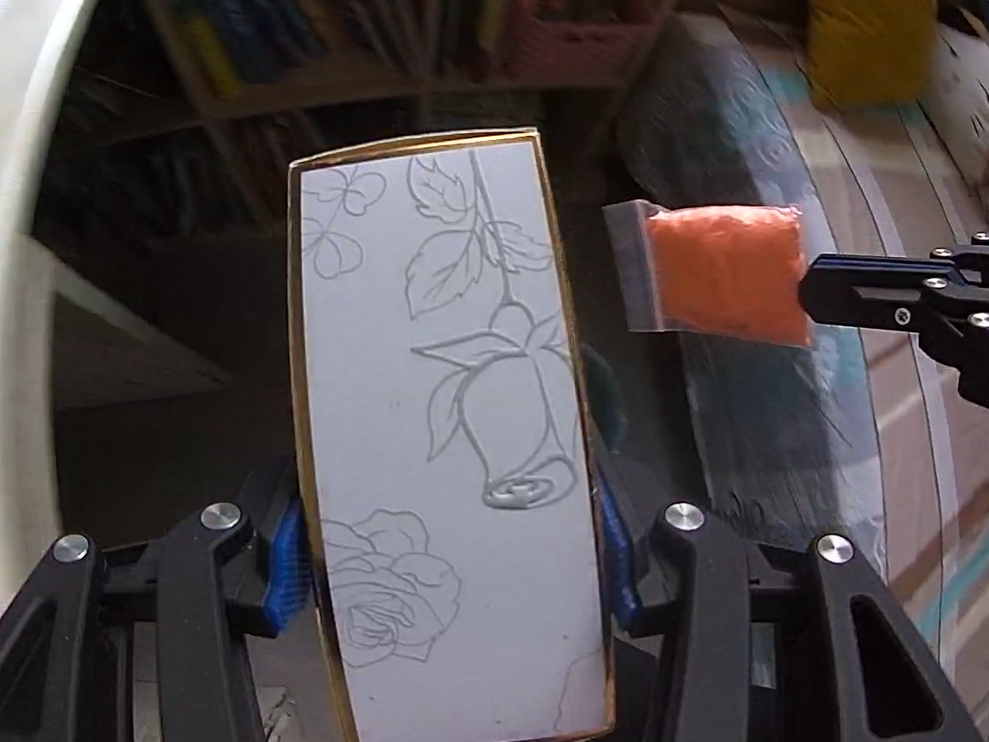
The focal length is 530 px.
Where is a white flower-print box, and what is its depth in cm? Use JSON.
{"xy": [440, 436], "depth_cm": 7.6}
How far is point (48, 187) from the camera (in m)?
0.608
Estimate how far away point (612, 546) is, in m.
0.074
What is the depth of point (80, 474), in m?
0.749
